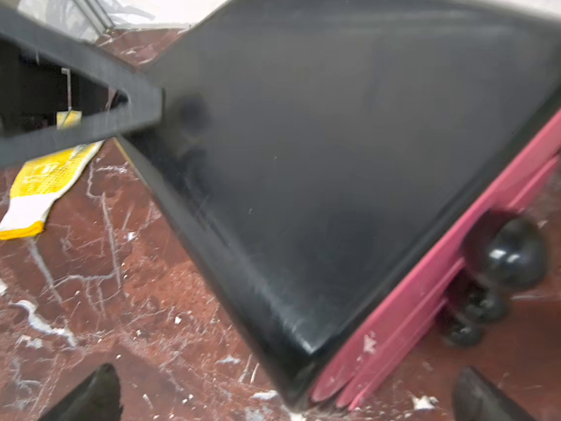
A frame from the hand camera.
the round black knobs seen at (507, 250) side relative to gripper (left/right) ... Right
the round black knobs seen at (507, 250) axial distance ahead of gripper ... 1.5 inches
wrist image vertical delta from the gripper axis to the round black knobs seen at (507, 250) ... 0.6 inches up
